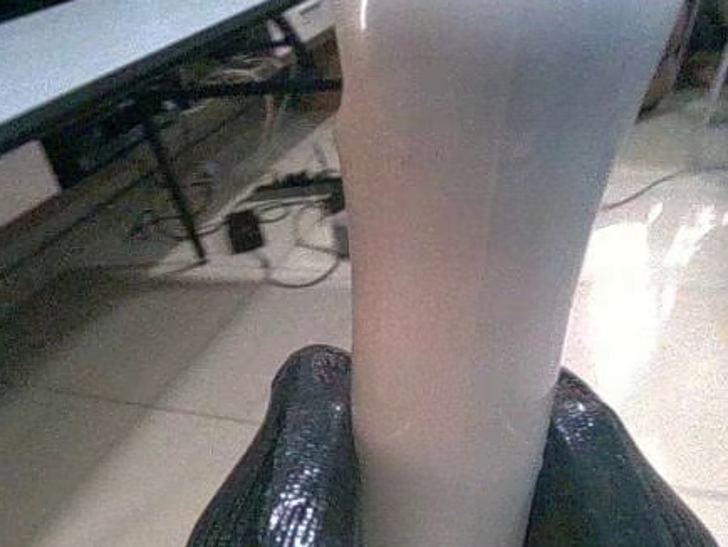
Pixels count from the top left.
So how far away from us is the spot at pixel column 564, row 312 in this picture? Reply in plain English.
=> From the viewpoint of this photo, the spot at pixel column 564, row 312 is 0.063 m away.
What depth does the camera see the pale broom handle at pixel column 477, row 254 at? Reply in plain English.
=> From the lens, the pale broom handle at pixel column 477, row 254 is about 0.056 m away.
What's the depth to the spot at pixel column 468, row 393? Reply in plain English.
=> The spot at pixel column 468, row 393 lies at roughly 0.061 m from the camera.
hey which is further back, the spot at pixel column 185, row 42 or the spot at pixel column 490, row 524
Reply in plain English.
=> When the spot at pixel column 185, row 42 and the spot at pixel column 490, row 524 are compared by camera distance, the farther is the spot at pixel column 185, row 42.
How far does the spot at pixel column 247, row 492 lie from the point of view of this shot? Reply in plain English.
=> The range from the camera to the spot at pixel column 247, row 492 is 0.061 m.
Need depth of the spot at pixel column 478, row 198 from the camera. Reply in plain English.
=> In camera coordinates, the spot at pixel column 478, row 198 has a depth of 0.055 m.
